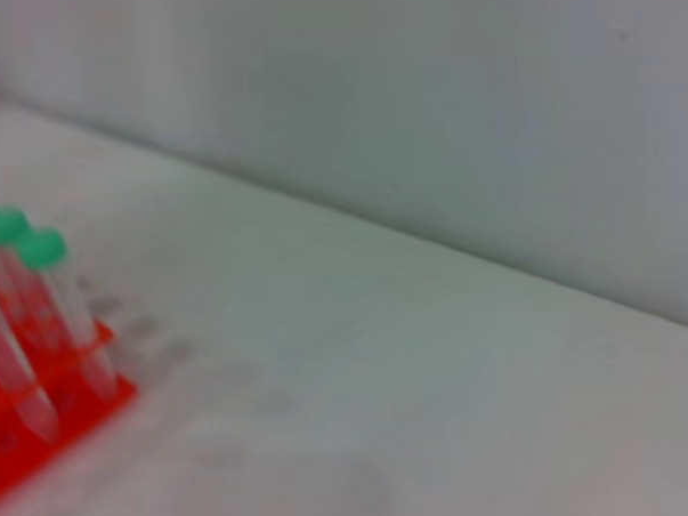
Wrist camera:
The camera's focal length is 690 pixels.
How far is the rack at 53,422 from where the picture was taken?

35.7 centimeters

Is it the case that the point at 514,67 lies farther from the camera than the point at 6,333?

yes

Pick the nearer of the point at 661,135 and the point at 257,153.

the point at 661,135

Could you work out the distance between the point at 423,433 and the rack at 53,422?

18.8 centimeters

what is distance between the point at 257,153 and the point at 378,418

28.3 centimeters

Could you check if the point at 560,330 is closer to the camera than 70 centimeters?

yes

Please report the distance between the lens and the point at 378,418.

36.2 centimeters

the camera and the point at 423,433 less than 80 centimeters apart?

yes

